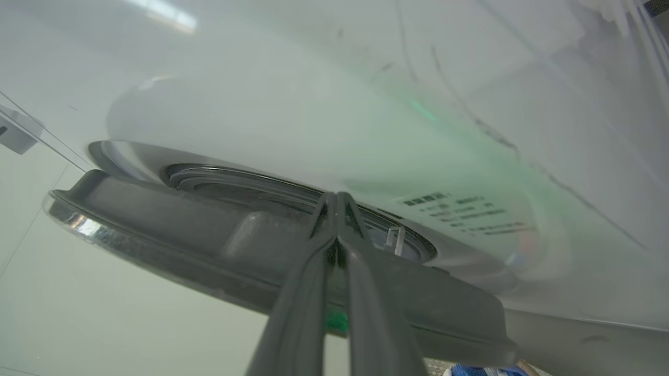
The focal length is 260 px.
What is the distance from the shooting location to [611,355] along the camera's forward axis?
1.193ft

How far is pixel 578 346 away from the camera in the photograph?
0.403 meters

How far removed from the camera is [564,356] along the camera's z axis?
1.361ft

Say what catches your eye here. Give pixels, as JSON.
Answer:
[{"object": "washing machine door", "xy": [157, 224]}]

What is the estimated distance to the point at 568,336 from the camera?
42.0 cm

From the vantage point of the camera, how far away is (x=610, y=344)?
0.368 metres
